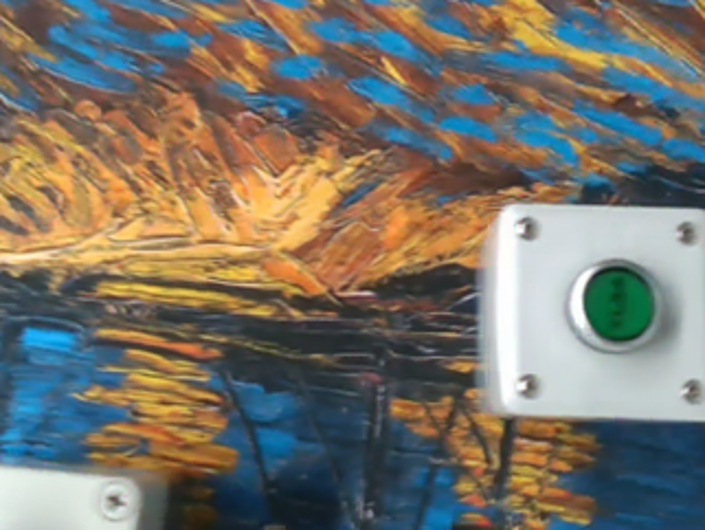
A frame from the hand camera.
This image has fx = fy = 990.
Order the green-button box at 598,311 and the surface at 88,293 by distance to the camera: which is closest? the green-button box at 598,311
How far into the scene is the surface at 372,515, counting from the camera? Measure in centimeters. 38.2 cm
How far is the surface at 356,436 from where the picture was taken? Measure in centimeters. 38.7 cm
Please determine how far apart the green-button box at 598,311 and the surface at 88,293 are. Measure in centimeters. 20.1 cm
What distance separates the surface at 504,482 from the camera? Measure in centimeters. 38.3 cm
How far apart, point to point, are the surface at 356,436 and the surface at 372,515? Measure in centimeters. 3.1 cm
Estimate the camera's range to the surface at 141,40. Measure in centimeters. 41.5 cm
